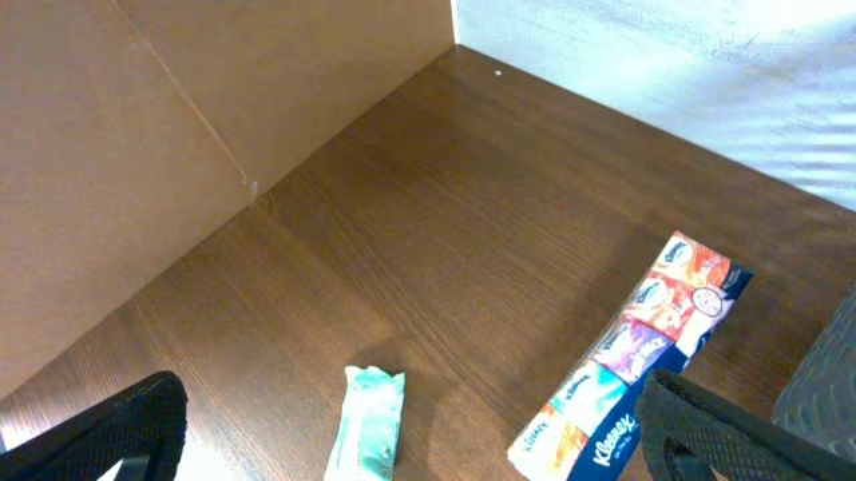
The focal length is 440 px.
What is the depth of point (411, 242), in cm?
53.4
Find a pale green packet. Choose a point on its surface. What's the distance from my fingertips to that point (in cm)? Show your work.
Where the fingertips would meet: at (424, 395), depth ≈ 9.5 cm
Pale green packet: at (367, 440), depth ≈ 38.1 cm
Forward = object depth - fingertip depth = 38.1 - 9.5 = 28.6 cm
Right of the fingertips ≈ -5.3 cm
Down from the fingertips ≈ 14.1 cm
Total distance = sqrt(forward^2 + right^2 + down^2) = sqrt(28.6^2 + (-5.3)^2 + 14.1^2) = 32.3 cm
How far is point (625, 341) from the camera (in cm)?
37.0
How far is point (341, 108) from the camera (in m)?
0.640
